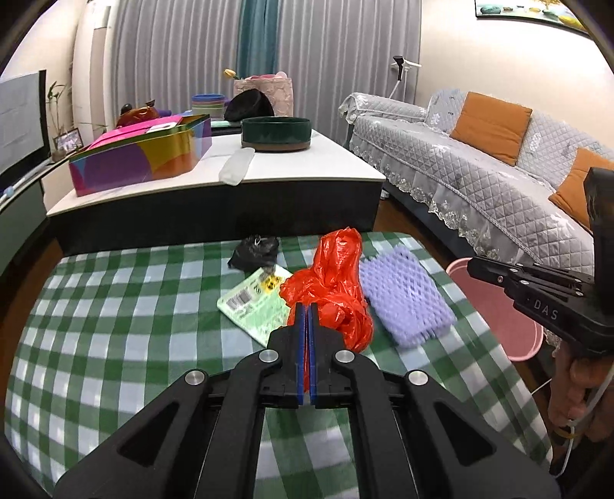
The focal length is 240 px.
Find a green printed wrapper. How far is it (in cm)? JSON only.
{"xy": [253, 303], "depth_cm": 25.6}
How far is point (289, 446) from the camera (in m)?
0.14
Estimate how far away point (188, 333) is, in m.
0.22
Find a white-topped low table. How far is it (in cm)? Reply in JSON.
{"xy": [294, 166], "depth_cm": 34.2}
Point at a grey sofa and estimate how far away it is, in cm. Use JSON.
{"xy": [480, 173], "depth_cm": 61.6}
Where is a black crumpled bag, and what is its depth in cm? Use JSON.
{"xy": [255, 250], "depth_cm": 31.1}
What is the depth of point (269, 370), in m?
0.07
